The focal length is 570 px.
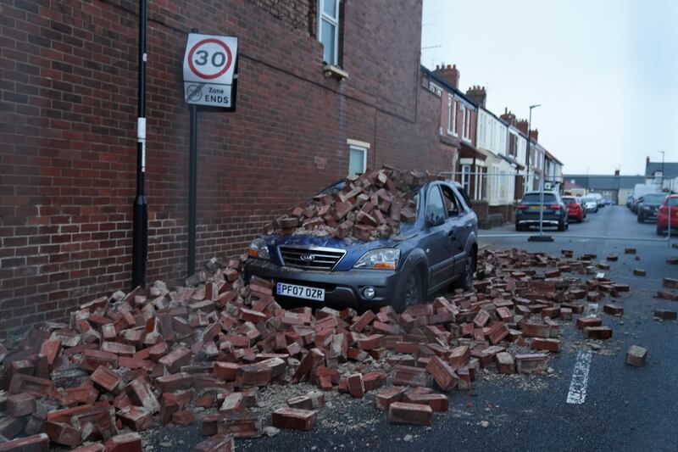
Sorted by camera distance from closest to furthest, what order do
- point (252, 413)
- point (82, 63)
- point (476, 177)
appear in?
point (252, 413) < point (82, 63) < point (476, 177)

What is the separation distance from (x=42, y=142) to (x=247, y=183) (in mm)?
3638

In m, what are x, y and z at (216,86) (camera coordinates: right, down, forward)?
(-1.56, -1.77, 7.27)

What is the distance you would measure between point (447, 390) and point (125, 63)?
501 centimetres

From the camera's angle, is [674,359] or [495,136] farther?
[495,136]

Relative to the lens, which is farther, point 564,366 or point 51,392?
point 564,366

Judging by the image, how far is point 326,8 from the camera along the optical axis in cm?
1169

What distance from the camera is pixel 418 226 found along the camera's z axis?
664 cm

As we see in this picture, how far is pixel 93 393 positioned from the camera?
393cm

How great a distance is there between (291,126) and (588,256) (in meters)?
7.21

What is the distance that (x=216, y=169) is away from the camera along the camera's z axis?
26.9 ft

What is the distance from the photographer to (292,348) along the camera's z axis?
4891mm

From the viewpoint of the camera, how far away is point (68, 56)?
19.1 feet

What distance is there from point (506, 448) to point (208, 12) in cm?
679

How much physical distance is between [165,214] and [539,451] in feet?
17.7

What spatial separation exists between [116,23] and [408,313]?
14.9 ft

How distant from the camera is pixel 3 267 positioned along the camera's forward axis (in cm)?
526

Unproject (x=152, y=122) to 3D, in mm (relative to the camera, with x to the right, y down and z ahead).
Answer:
(-2298, -1272, 7027)

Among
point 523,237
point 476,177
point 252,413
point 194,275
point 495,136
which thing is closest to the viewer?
point 252,413

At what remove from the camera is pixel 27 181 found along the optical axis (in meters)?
5.46

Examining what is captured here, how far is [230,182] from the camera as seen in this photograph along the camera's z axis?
8516 mm

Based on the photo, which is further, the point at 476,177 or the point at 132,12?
the point at 476,177

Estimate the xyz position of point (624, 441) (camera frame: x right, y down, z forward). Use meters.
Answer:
(1.74, 1.31, 3.48)
